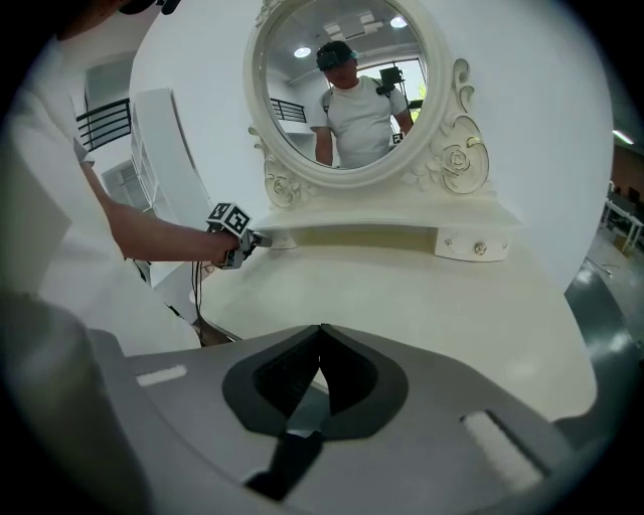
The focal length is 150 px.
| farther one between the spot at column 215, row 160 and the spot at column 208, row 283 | The spot at column 215, row 160. |
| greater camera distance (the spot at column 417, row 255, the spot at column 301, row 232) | The spot at column 301, row 232. |
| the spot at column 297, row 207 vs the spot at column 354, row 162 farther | The spot at column 297, row 207. |
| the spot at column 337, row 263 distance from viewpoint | 38.3cm. |
